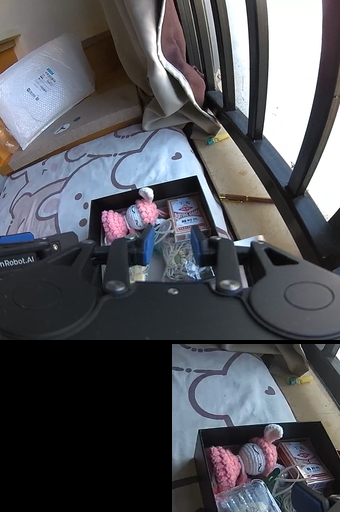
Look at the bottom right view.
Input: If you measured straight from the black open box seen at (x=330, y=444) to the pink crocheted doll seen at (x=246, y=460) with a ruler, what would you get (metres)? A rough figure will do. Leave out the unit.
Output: 0.13
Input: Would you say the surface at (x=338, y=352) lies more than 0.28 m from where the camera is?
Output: Yes
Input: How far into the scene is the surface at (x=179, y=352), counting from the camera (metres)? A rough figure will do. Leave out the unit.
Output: 0.47
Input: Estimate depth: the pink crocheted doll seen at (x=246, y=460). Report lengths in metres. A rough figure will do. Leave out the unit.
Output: 0.30
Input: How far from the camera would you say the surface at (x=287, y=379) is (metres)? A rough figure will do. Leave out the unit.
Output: 0.58
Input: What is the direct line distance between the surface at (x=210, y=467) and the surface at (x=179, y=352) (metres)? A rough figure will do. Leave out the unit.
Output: 0.31
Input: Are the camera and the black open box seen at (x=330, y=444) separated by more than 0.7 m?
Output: No
